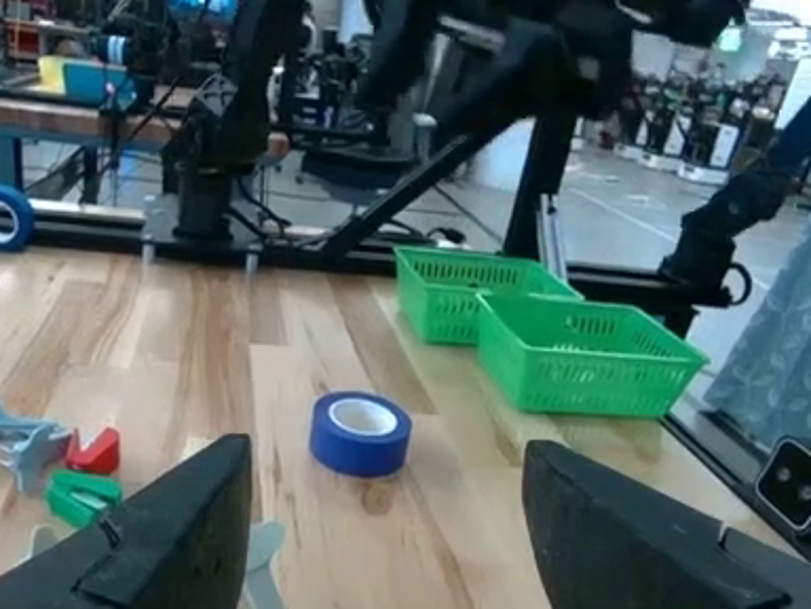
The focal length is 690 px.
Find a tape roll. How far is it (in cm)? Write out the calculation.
Location: (362, 426)
Edges: (313, 425), (406, 443)
Span in pixels = √((406 - 313)² + (443 - 425)²) = 95 px
Physical span ≈ 5.8 cm
Distance = focal length · physical span / span in pixels = 690 · 5.8 / 95 = 42.1 cm
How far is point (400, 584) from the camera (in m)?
0.331
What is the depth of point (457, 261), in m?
0.703
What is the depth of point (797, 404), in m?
3.130
